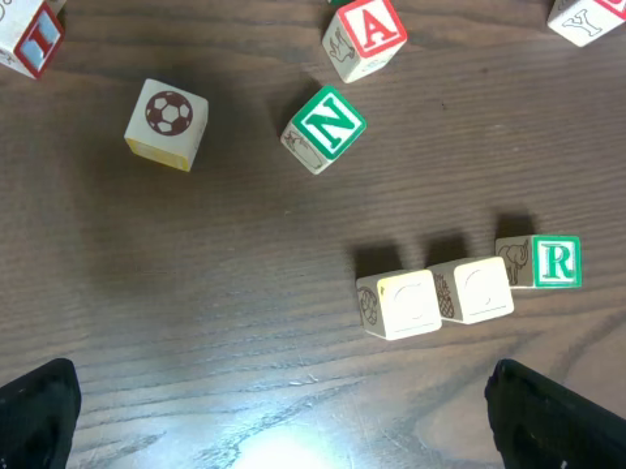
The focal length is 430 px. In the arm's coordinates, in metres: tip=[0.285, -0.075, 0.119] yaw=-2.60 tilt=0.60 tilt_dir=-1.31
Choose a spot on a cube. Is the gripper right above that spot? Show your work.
Cube: at (326, 124)
Spot straight below the gripper: (230, 328)
Gap right in the picture ~ 0.042 m
Gap up in the picture ~ 0.101 m
Picture right, in the arm's axes = (cos(yaw), sin(yaw)) = (cos(-2.60), sin(-2.60)) = (-0.857, -0.516)
Picture up, in the arm's axes = (-sin(yaw), cos(yaw)) = (0.516, -0.857)
Move = gap right * picture right + gap up * picture up = 0.042 * (-0.857, -0.516) + 0.101 * (0.516, -0.857) = (0.016, -0.108) m
Target = tip + move = (0.285, -0.075) + (0.016, -0.108) = (0.301, -0.183) m
Distance to move = sqrt(0.016**2 + (-0.108)**2) = 0.109 m
Lined up (within 0.02 m)? 0.109 >= 0.02, so no
